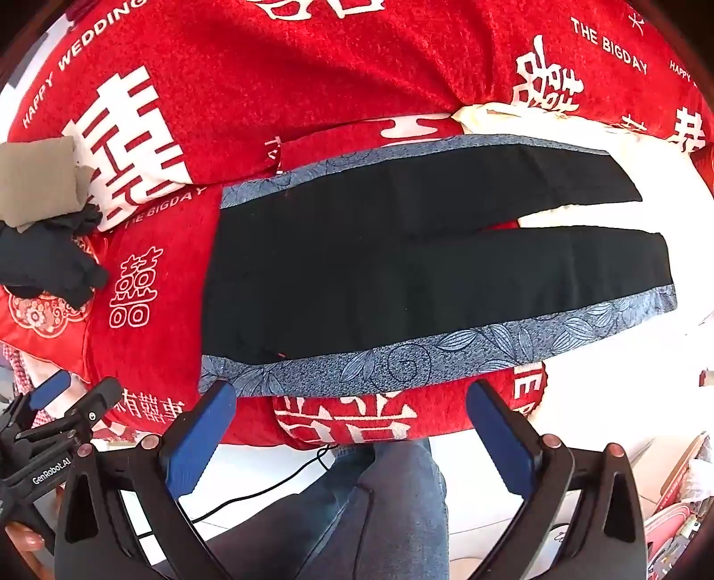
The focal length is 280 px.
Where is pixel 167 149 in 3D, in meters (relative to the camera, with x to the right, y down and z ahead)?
(-0.352, -0.297, 0.383)

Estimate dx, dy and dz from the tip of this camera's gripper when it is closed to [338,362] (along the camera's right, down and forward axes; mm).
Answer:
(-14, 30, 173)

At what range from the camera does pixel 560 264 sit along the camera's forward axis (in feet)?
0.913

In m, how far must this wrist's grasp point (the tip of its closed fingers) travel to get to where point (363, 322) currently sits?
0.168

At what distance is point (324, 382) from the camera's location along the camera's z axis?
12.00 inches

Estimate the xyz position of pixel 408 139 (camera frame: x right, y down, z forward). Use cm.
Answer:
(9.9, -27.7, 40.0)

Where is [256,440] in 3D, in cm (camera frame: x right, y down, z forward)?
(-14.4, 21.3, 37.4)

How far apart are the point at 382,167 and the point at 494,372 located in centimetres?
32.0

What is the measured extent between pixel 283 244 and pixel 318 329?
144mm

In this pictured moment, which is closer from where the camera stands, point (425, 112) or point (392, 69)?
point (392, 69)

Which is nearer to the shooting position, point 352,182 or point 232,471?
point 352,182

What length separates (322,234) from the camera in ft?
1.194

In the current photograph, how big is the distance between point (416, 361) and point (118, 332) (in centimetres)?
56.3

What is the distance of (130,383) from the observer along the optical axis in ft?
1.292

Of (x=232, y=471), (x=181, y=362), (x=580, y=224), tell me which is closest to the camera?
(x=580, y=224)

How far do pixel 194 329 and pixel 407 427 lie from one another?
348 millimetres

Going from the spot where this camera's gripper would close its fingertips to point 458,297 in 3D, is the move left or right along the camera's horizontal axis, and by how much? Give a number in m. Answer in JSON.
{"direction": "right", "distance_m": 0.117}

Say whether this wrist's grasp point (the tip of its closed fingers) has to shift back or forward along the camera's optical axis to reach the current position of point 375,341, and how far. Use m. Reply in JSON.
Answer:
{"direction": "forward", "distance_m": 0.167}

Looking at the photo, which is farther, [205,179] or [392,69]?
[205,179]

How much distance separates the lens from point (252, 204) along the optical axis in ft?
1.370

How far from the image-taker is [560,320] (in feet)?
0.879

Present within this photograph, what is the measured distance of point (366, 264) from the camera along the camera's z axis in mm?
317

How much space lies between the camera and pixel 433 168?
0.355 meters

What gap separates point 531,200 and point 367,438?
0.411m

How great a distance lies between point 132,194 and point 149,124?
6.44 inches

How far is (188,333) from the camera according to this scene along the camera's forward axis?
1.270 ft

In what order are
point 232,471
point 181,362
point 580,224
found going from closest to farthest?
point 580,224, point 181,362, point 232,471
